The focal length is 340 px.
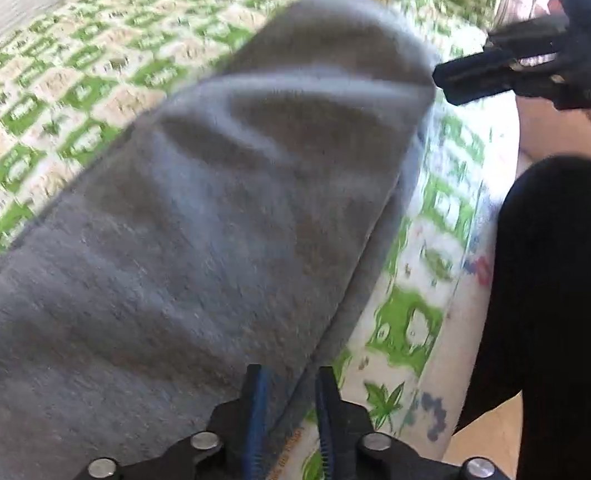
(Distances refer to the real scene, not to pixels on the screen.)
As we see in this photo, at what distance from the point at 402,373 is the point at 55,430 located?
6.41 inches

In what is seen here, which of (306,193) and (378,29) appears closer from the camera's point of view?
(306,193)

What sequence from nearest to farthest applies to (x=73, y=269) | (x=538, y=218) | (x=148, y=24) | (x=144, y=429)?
1. (x=144, y=429)
2. (x=73, y=269)
3. (x=538, y=218)
4. (x=148, y=24)

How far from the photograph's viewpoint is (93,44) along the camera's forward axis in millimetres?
248

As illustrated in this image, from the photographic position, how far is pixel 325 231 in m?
0.160

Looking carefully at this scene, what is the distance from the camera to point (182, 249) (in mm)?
145

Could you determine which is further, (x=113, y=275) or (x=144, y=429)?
(x=113, y=275)

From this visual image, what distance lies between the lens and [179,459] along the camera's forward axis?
63 mm

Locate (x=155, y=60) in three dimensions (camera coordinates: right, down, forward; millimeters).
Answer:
(-112, -152, 239)

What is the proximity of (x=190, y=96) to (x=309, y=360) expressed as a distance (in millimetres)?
151

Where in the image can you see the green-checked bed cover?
[33, 62]

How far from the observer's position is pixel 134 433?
0.111 metres

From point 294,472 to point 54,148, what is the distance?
0.808 ft

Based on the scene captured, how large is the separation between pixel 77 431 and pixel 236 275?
10.1cm

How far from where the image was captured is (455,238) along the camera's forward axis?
0.607 feet

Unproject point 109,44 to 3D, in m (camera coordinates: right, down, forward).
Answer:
(-0.170, -0.191, 0.249)

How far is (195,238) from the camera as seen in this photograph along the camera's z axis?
0.484ft

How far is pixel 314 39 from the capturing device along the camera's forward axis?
21.4cm
